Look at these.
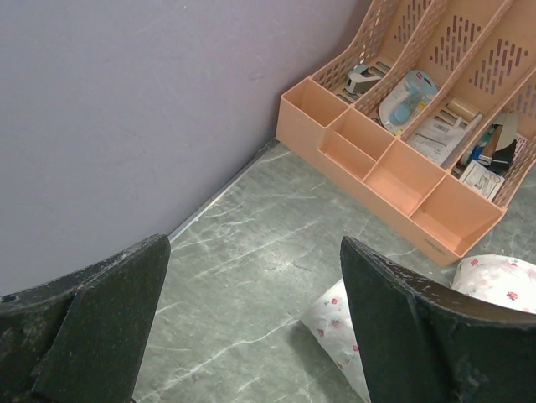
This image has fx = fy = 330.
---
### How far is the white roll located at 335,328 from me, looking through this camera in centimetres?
33 centimetres

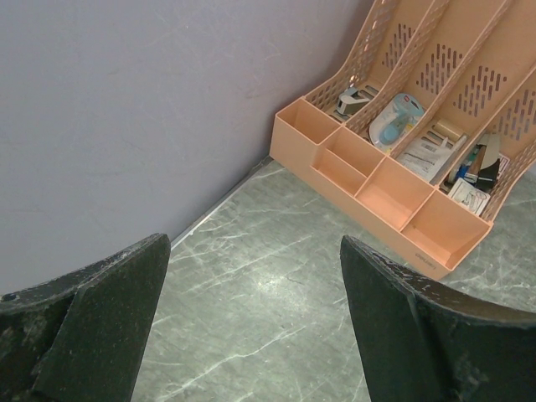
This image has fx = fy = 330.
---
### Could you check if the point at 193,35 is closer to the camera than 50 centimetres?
yes

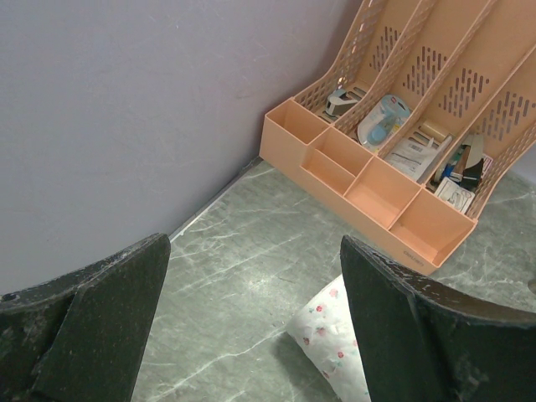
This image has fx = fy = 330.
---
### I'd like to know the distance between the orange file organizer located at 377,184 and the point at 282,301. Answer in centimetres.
23 centimetres

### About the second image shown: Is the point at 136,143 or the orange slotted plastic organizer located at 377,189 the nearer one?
the point at 136,143

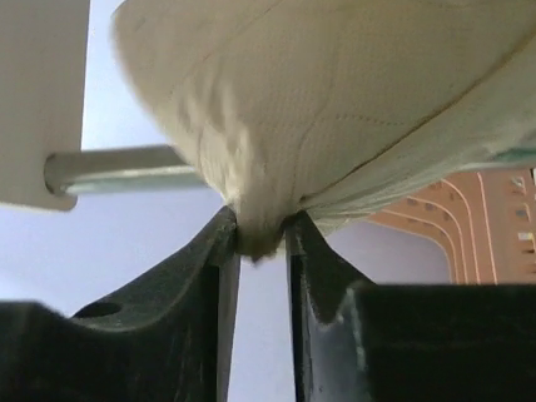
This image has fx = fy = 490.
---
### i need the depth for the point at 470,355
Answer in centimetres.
3 centimetres

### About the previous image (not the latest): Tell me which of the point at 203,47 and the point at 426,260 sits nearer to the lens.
the point at 203,47

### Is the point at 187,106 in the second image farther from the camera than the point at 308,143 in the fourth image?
yes

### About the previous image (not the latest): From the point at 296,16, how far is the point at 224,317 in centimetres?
40 centimetres

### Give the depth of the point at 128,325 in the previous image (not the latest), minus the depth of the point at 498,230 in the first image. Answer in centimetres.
-39 centimetres

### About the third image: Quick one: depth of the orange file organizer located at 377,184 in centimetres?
50 centimetres

